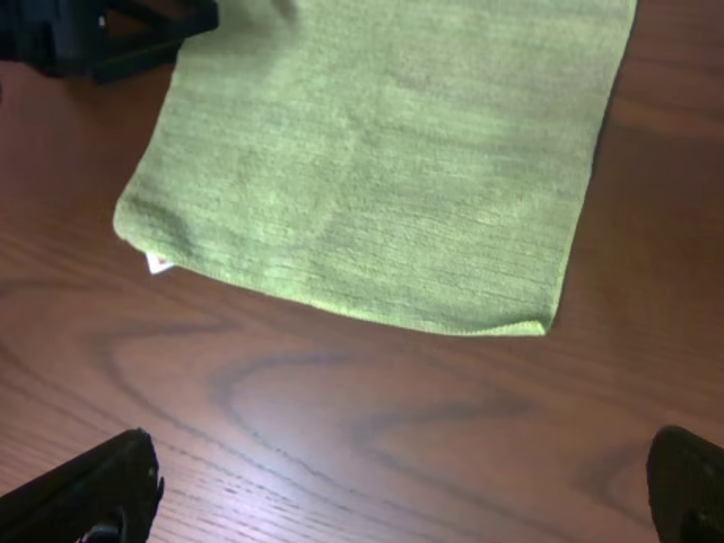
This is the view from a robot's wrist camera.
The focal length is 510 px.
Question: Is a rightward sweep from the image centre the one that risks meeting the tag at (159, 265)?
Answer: No.

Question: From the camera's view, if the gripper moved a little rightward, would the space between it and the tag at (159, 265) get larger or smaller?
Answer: Larger.

